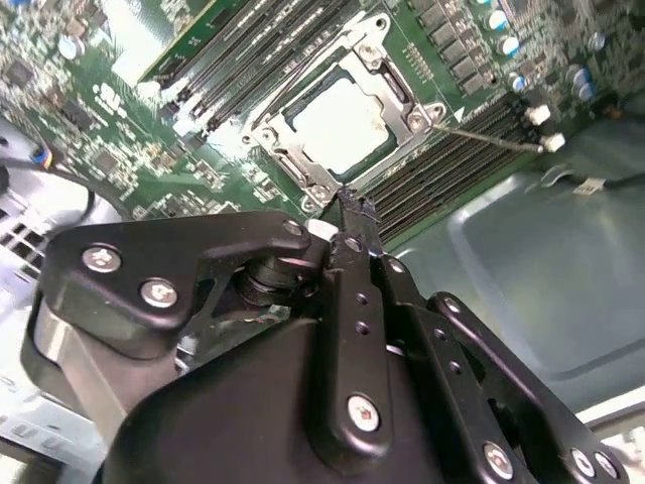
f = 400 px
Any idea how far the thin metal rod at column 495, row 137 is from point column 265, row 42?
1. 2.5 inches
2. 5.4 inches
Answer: 2. 5.4 inches
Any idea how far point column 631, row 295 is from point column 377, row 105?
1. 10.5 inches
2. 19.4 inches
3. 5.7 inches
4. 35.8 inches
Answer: 3. 5.7 inches
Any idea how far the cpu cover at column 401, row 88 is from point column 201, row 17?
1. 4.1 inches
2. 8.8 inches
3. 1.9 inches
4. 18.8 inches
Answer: 1. 4.1 inches
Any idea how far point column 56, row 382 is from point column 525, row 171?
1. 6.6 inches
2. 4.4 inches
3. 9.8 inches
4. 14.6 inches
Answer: 3. 9.8 inches
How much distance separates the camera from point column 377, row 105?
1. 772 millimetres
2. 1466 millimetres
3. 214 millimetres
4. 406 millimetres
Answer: 3. 214 millimetres
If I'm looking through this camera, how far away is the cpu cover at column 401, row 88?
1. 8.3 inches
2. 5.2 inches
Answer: 1. 8.3 inches
